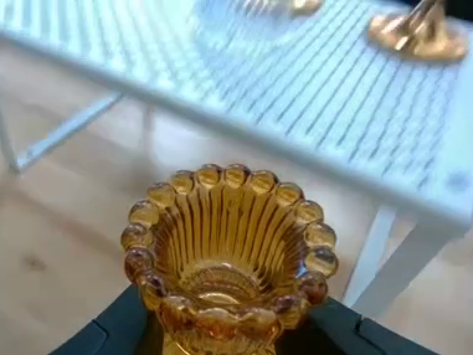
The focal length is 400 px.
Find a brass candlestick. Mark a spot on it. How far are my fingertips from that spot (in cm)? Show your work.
Where the fingertips would meet: pixel (223, 287), depth ≈ 10.9 cm
Brass candlestick: pixel (414, 35), depth ≈ 26.2 cm
Forward = object depth - fingertip depth = 26.2 - 10.9 = 15.3 cm
Right of the fingertips ≈ 14.1 cm
Down from the fingertips ≈ -13.9 cm
Total distance = √(forward² + right² + down²) = √(15.3² + 14.1² + (-13.9)²) = 25.0 cm
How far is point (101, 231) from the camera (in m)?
0.32
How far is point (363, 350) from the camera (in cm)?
6.3
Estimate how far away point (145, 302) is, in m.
0.08
